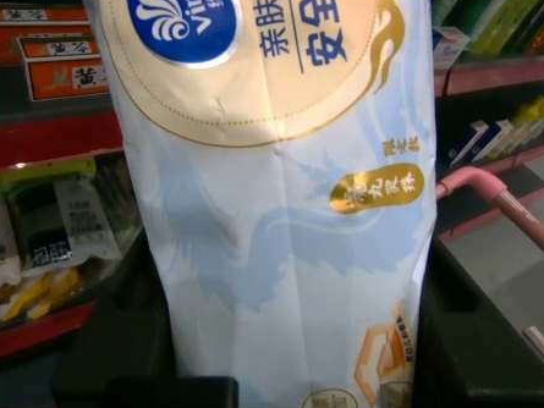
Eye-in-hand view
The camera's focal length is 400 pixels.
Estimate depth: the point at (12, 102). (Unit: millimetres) about 334 mm
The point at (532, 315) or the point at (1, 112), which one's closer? the point at (1, 112)
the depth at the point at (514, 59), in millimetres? about 764 mm
